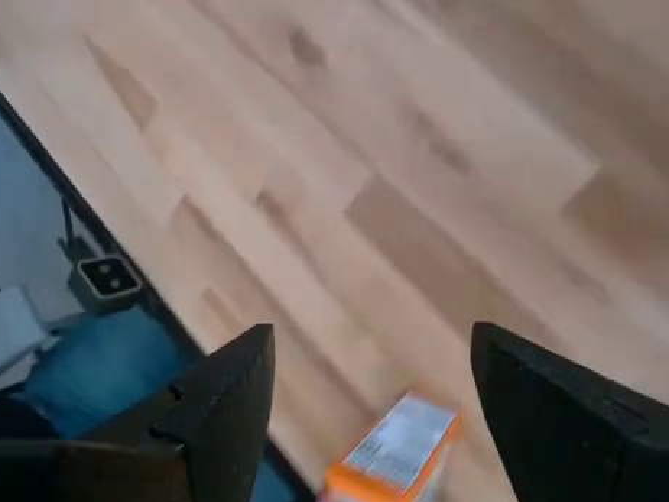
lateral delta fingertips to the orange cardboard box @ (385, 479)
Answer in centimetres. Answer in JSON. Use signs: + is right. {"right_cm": 1.4}
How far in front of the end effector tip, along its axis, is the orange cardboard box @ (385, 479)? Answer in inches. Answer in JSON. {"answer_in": 3.3}
